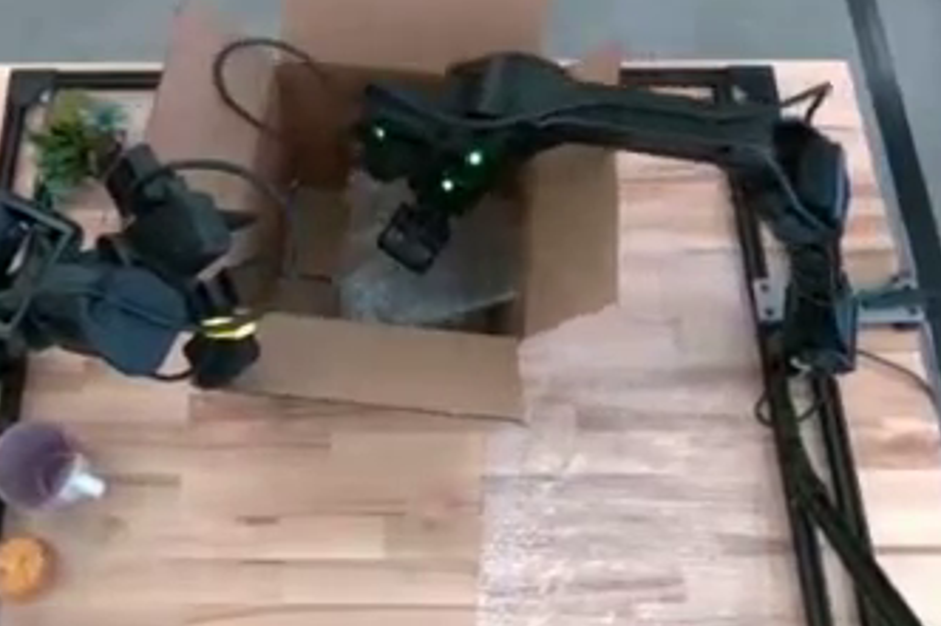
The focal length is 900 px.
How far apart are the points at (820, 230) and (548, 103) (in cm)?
23.6
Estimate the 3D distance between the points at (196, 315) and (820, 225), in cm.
48.0
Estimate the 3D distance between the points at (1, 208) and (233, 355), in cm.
18.0
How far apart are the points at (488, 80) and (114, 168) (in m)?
0.295
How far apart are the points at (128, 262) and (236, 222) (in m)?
0.114
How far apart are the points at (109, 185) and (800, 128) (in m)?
0.546
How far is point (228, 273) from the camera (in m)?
0.654
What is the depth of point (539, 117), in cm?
69.4
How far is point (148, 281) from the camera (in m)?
0.535
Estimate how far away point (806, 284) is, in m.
0.838
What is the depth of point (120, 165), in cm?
66.3
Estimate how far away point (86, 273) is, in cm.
51.0
